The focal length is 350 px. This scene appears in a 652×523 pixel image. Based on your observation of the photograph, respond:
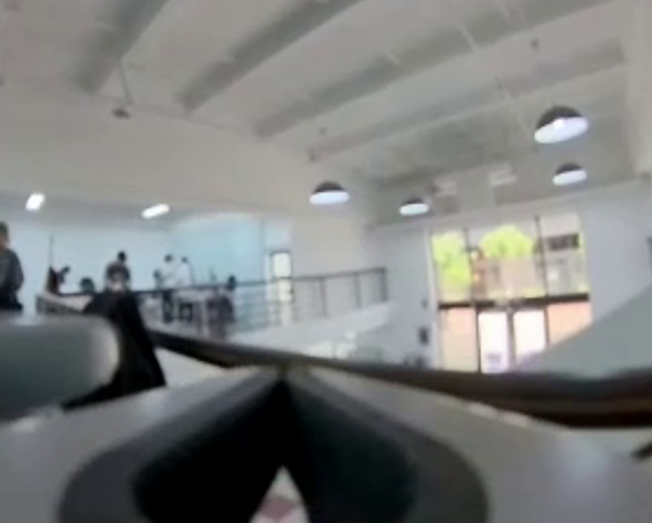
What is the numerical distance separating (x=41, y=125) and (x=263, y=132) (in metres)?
3.526

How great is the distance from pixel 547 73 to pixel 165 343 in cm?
561.4

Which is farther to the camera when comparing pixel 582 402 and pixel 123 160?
pixel 123 160

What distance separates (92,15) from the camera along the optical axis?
2469 millimetres

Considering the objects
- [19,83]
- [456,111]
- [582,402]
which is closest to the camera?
[582,402]

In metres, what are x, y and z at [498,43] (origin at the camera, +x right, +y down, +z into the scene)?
(2.108, -2.469, 3.508)

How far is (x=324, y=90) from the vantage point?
4.899m

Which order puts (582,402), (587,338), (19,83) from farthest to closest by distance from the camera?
(19,83) → (587,338) → (582,402)

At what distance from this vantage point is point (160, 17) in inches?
97.05

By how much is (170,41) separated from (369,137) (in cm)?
374.9

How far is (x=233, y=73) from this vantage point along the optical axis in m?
3.979

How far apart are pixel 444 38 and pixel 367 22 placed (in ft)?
3.620

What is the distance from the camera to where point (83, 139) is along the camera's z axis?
3.907 metres

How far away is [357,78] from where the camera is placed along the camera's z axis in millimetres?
4593

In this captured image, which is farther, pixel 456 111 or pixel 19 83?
pixel 456 111

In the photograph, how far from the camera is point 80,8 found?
2.323m

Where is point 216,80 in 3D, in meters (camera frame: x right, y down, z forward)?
(-1.447, -2.423, 4.192)

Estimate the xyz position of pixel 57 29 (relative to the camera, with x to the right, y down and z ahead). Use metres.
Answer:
(-2.731, -2.315, 2.493)

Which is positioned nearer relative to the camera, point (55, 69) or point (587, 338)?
point (587, 338)

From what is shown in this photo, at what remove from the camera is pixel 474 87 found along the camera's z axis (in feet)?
15.722

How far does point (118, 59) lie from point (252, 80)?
1.874m

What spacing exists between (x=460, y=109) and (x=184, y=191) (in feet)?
14.786

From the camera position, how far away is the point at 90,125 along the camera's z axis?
393.8cm
